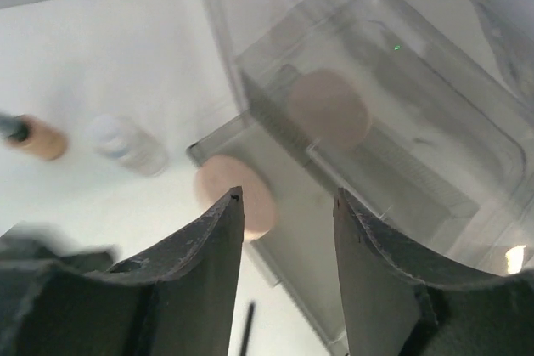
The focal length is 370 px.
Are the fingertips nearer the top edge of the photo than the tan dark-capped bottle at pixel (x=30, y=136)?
No.
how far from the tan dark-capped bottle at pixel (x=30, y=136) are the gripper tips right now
13.1 inches from the fingertips.
